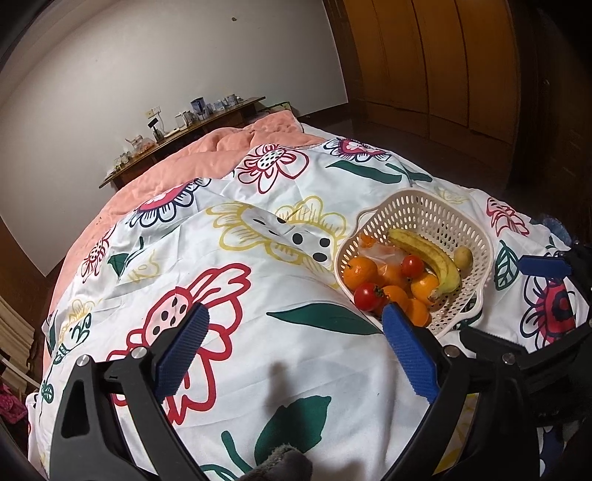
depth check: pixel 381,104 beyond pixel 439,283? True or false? true
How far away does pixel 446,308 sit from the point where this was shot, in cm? 22.4
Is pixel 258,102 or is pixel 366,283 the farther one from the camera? pixel 258,102
